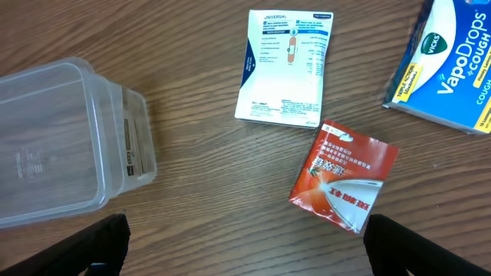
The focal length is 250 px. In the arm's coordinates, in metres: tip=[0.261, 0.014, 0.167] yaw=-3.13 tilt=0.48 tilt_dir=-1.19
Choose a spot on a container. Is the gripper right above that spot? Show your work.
Container: pixel (77, 152)
Spot straight below the gripper: (274, 171)
Error right in the image: about -0.259 m
Error up in the image: about 0.016 m
Image right, in the arm's axes = (cos(yaw), sin(yaw)) = (cos(-3.13), sin(-3.13)) = (-1.000, -0.012)
Image up, in the arm's axes = (-sin(yaw), cos(yaw)) = (0.012, -1.000)
Move = error right * image right + error up * image up = -0.259 * (-1.000, -0.012) + 0.016 * (0.012, -1.000) = (0.259, -0.013) m
New position = tip + move = (0.261, 0.014) + (0.259, -0.013) = (0.520, 0.001) m
Distance to move = sqrt(0.259^2 + (-0.013)^2) = 0.259 m
Lined up (within 0.02 m)? 0.259 >= 0.02, so no
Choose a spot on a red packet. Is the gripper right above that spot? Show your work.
Red packet: pixel (350, 160)
Spot straight below the gripper: (274, 171)
Error right in the image: about 0.072 m
Error up in the image: about 0.015 m
Image right, in the arm's axes = (cos(yaw), sin(yaw)) = (cos(-3.13), sin(-3.13)) = (-1.000, -0.012)
Image up, in the arm's axes = (-sin(yaw), cos(yaw)) = (0.012, -1.000)
Move = error right * image right + error up * image up = 0.072 * (-1.000, -0.012) + 0.015 * (0.012, -1.000) = (-0.072, -0.016) m
New position = tip + move = (0.261, 0.014) + (-0.072, -0.016) = (0.189, -0.002) m
Distance to move = sqrt((-0.072)^2 + (-0.016)^2) = 0.074 m
Lined up (within 0.02 m)? 0.074 >= 0.02, so no
